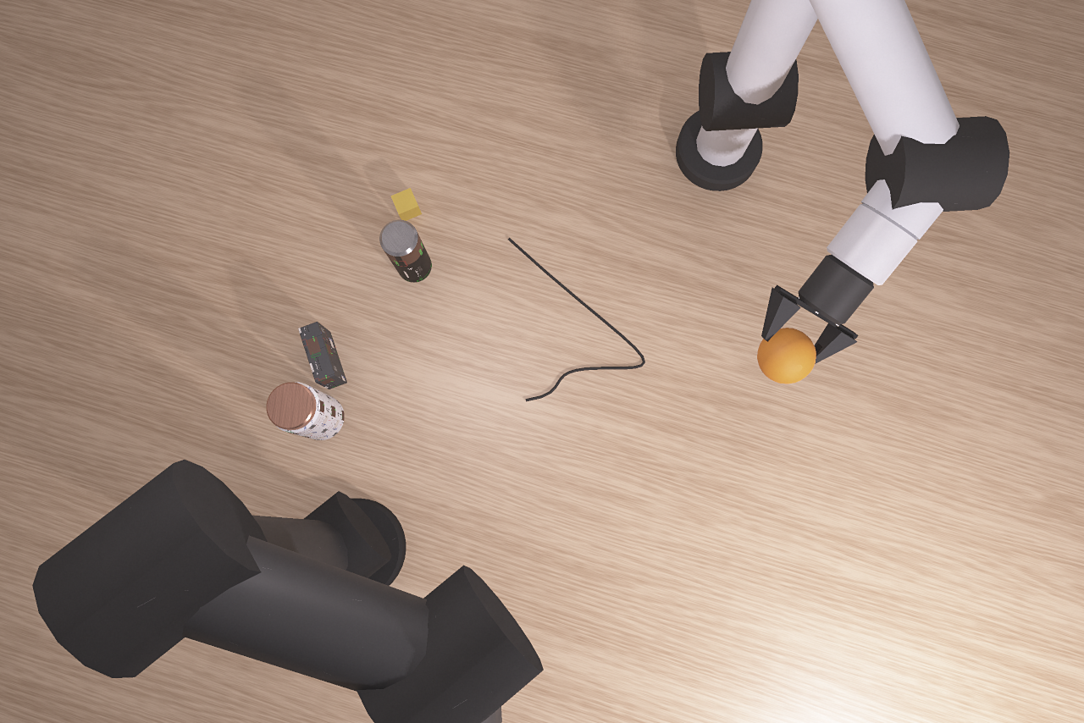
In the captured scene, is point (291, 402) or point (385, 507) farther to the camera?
point (385, 507)

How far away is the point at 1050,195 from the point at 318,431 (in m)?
1.164

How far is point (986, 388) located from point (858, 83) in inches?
23.00

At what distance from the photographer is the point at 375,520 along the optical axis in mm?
1075

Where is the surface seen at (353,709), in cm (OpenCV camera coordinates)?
(-26.2, 48.3, 106.2)

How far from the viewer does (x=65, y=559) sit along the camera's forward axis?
53.4cm

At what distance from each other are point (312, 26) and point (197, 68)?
19.7 centimetres

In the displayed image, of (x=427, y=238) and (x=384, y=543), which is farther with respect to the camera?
(x=427, y=238)

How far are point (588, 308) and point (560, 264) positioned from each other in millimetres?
83

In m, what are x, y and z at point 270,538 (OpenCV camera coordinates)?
(-0.245, 0.160, 0.689)

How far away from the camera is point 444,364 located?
45.29 inches

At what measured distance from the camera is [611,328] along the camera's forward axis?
1154mm

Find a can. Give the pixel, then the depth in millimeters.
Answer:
(406, 251), 1044 millimeters

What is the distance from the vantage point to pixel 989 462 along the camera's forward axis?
111.5 cm

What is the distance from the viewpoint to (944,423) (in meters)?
1.126

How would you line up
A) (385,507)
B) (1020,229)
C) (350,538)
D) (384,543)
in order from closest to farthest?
(350,538), (384,543), (385,507), (1020,229)

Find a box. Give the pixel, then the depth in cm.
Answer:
(322, 355), 108.4 cm

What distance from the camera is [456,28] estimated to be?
4.110ft

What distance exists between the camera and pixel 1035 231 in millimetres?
1179
